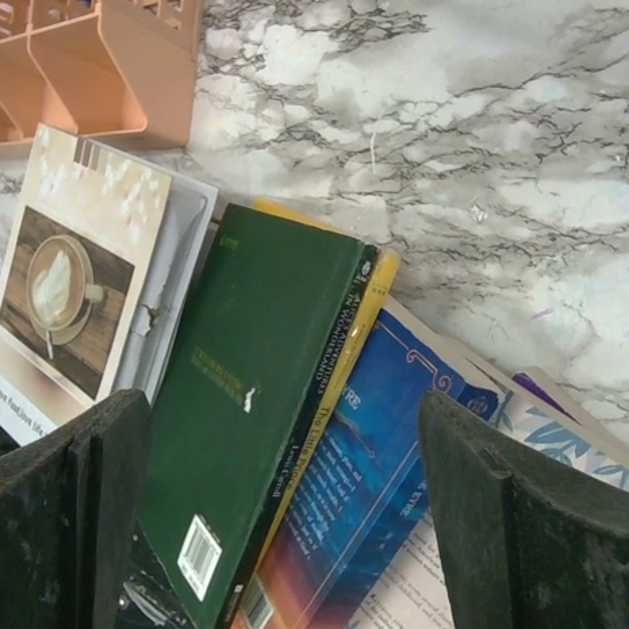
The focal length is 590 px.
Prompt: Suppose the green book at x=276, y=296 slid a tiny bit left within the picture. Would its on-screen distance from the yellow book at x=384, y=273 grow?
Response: Yes.

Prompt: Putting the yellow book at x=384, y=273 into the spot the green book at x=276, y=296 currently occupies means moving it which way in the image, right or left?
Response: Left.

